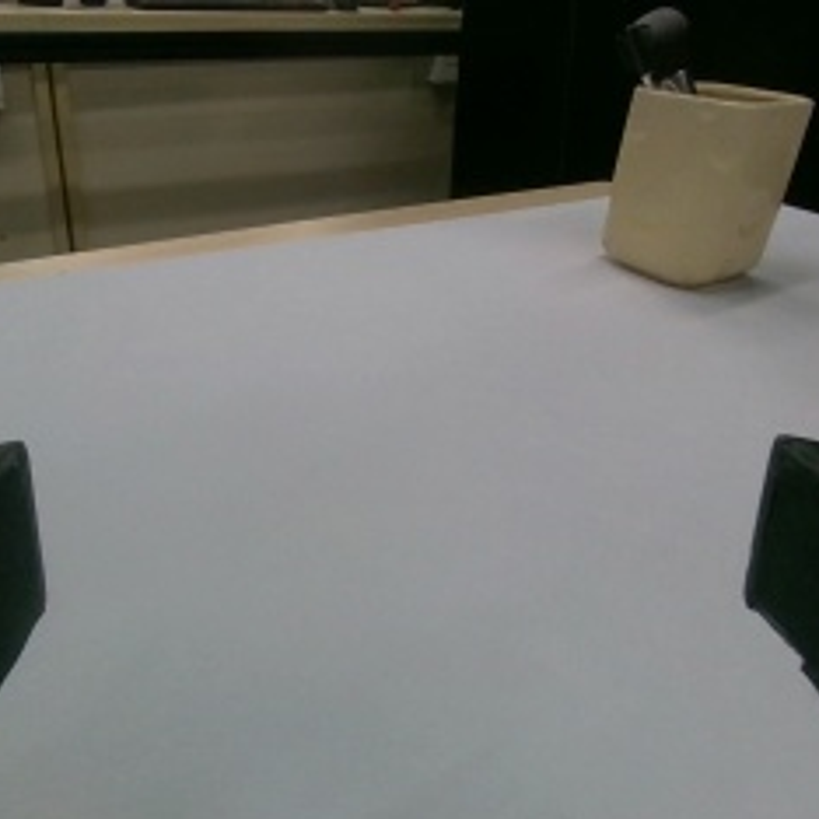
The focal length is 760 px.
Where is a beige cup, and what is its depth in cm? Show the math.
Pixel: (708, 155)
Opposite edges: (620, 161), (780, 201)
Apparent size = sqrt((780 - 620)^2 + (201 - 161)^2) = 165 px
True size ≈ 9.6 cm
Depth = focal length * true size / apparent size = 760 * 9.6 / 165 = 44.2 cm
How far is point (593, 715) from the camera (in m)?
0.198
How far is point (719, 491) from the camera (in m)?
0.288
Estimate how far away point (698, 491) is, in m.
0.287
